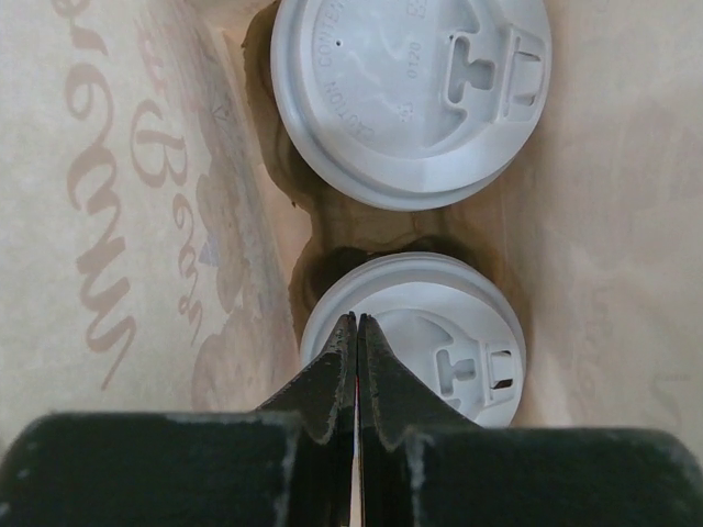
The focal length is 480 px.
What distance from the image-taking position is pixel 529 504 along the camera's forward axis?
3.0 centimetres

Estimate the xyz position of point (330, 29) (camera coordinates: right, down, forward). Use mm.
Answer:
(-6, -71, 144)

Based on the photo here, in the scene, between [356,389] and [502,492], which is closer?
[502,492]

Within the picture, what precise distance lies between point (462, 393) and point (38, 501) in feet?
0.521

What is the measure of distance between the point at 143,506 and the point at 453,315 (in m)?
0.145

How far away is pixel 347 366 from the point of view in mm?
100

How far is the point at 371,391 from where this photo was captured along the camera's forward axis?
86 millimetres

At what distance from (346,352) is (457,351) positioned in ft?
0.249

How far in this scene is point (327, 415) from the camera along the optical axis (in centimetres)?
7.4

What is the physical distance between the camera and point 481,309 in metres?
0.168

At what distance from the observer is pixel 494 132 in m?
0.155

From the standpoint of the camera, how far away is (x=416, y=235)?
7.37 inches

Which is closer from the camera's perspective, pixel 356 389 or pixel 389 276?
pixel 356 389

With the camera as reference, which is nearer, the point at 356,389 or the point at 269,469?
the point at 269,469

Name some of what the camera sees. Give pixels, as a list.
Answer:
- white paper bag (54, 176)

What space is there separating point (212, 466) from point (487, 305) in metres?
0.148

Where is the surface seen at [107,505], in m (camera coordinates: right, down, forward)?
(-0.016, 0.016, 0.031)

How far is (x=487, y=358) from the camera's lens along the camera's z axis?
0.567 ft
